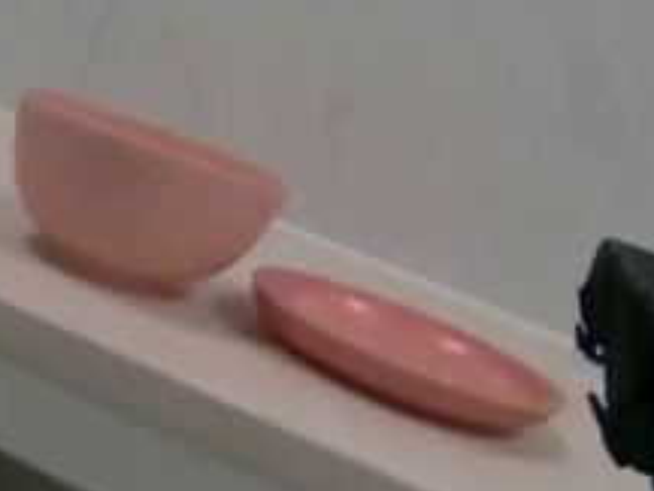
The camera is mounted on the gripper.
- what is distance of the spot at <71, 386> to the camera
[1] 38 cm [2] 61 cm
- 1
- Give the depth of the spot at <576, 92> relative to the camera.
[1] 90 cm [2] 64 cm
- 1
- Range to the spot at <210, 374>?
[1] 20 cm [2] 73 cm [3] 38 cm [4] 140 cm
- 3
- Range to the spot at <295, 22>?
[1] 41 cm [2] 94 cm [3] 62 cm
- 2
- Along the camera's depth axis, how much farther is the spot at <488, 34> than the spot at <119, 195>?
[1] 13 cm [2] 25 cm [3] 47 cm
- 3
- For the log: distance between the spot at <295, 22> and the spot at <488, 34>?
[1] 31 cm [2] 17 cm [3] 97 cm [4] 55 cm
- 2
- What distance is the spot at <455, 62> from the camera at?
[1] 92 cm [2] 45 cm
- 1
